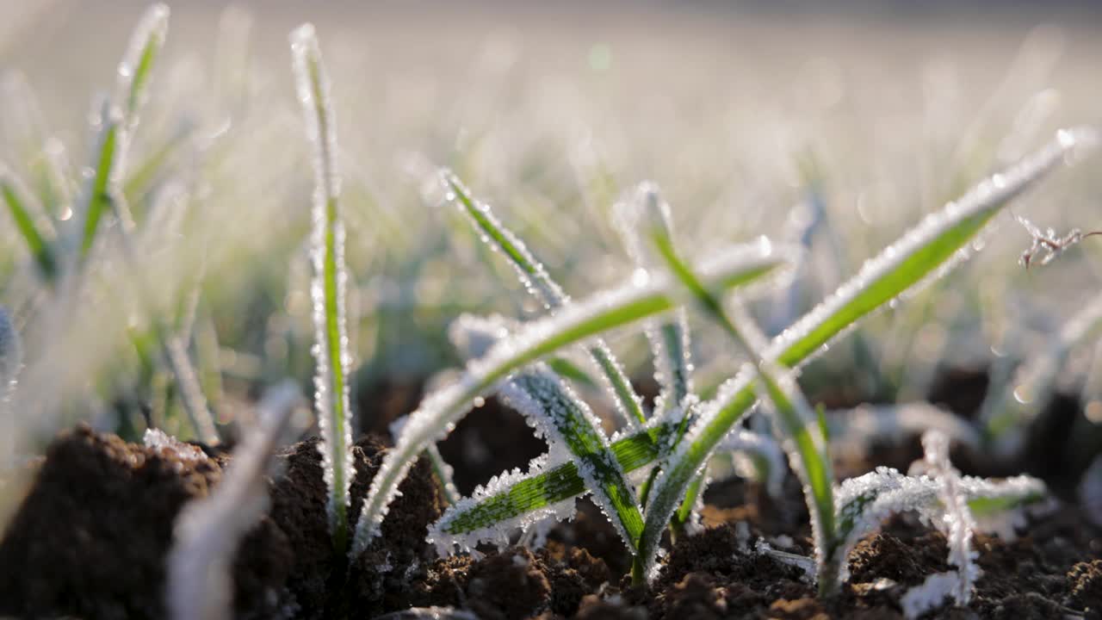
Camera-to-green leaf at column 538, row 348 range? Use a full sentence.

The green leaf at column 538, row 348 is at a depth of 0.207 meters.

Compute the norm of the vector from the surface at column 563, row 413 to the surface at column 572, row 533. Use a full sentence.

The distance from the surface at column 563, row 413 to the surface at column 572, row 533 is 0.061 meters.

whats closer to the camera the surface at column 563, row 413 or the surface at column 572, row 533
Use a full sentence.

Of the surface at column 563, row 413 and the surface at column 572, row 533, the camera is closer to the surface at column 563, row 413.

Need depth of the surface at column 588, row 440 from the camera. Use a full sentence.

The depth at the surface at column 588, row 440 is 0.238 meters.

